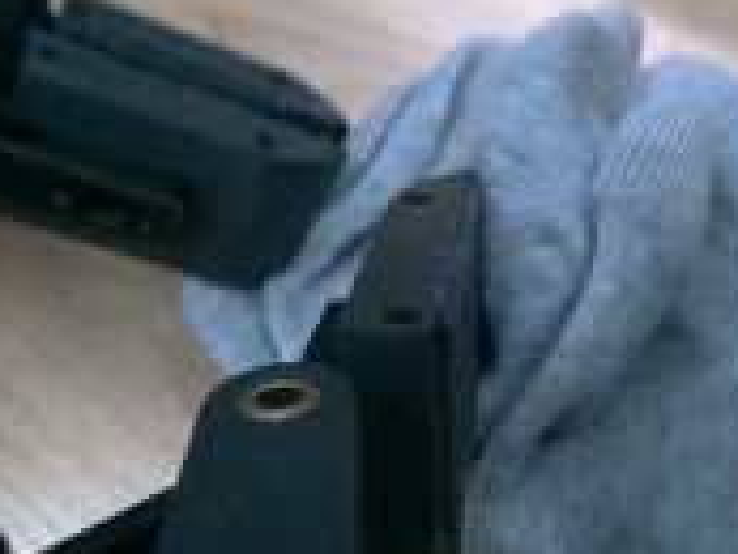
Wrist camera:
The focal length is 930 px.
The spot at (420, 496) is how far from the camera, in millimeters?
about 73 millimeters

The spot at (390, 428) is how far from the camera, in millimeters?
about 72 millimeters

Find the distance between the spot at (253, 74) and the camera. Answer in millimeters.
about 133 millimeters

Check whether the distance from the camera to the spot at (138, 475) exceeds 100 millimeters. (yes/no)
yes

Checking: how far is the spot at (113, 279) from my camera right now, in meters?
about 0.156 meters

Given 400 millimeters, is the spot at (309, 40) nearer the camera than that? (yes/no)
yes

